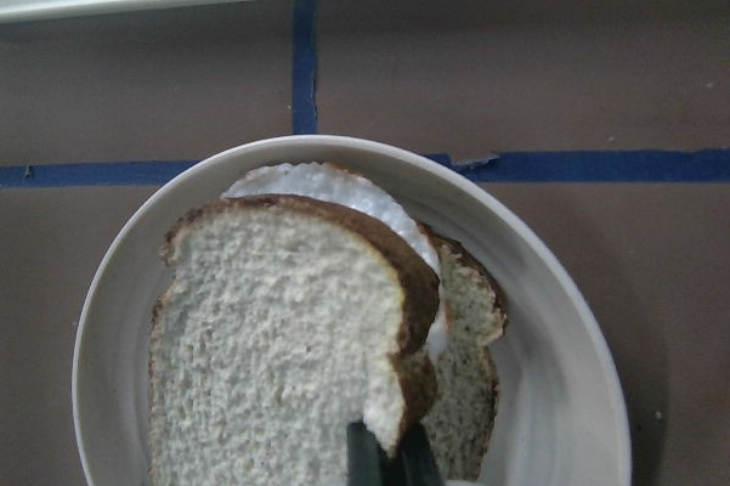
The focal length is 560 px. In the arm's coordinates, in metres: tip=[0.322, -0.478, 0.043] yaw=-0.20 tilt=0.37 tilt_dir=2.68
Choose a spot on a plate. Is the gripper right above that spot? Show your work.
Plate: pixel (561, 436)
Spot straight below the gripper: (421, 413)
Error right in the picture ≈ 0.047 m
Error up in the picture ≈ -0.001 m
Picture right, in the arm's axes = (cos(yaw), sin(yaw)) = (cos(-0.20), sin(-0.20)) = (0.980, -0.199)
Picture up, in the arm's axes = (-sin(yaw), cos(yaw)) = (0.199, 0.980)
Move = error right · picture right + error up · picture up = 0.047 · (0.980, -0.199) + (-0.001) · (0.199, 0.980) = (0.046, -0.010) m
New position = tip + move = (0.322, -0.478) + (0.046, -0.010) = (0.368, -0.488) m
Length of the move = √(0.046² + (-0.010)²) = 0.047 m
Lined up (within 0.02 m)? 0.047 ≥ 0.02, so no
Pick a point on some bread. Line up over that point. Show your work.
Bread: pixel (294, 316)
Spot straight below the gripper: (421, 413)
Error right in the picture ≈ -0.021 m
Error up in the picture ≈ 0.041 m
Picture right, in the arm's axes = (cos(yaw), sin(yaw)) = (cos(-0.20), sin(-0.20)) = (0.980, -0.199)
Picture up, in the arm's axes = (-sin(yaw), cos(yaw)) = (0.199, 0.980)
Move = error right · picture right + error up · picture up = -0.021 · (0.980, -0.199) + 0.041 · (0.199, 0.980) = (-0.012, 0.044) m
New position = tip + move = (0.322, -0.478) + (-0.012, 0.044) = (0.310, -0.434) m
Length of the move = √((-0.012)² + 0.044²) = 0.046 m
Already lined up (within 0.02 m)? 0.046 ≥ 0.02, so no
